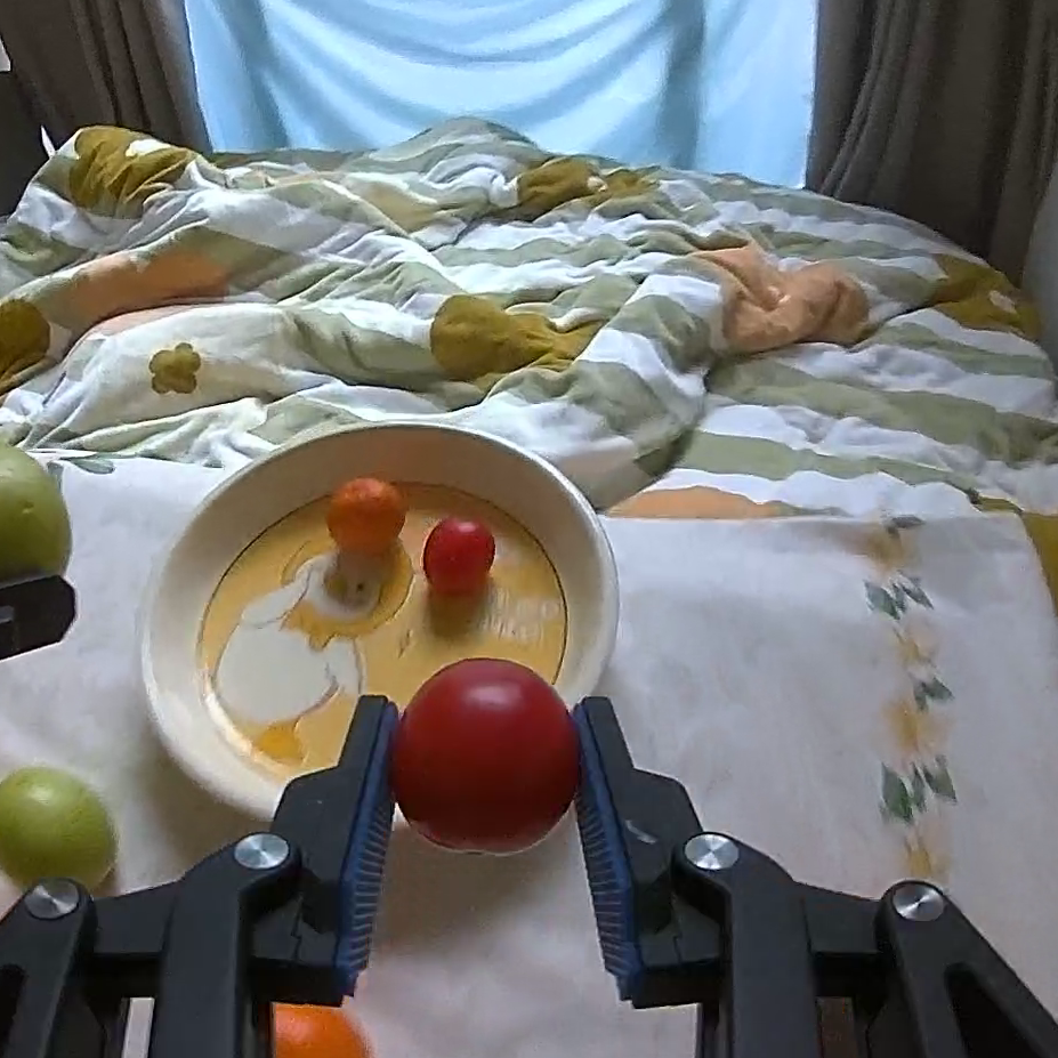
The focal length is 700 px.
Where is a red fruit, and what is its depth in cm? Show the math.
Pixel: (486, 753)
Edges: (392, 751), (578, 757)
Size in pixels = √((578 − 392)² + (757 − 751)²) = 186 px
Physical size ≈ 2.8 cm
Distance = focal length × physical size / size in pixels = 700 × 2.8 / 186 = 10.5 cm
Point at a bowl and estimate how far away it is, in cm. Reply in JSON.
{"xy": [592, 551], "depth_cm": 28.2}
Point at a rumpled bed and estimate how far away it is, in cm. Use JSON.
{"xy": [478, 312], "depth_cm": 70.1}
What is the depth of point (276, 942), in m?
0.063
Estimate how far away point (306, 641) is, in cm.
29.5
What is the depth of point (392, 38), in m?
1.163
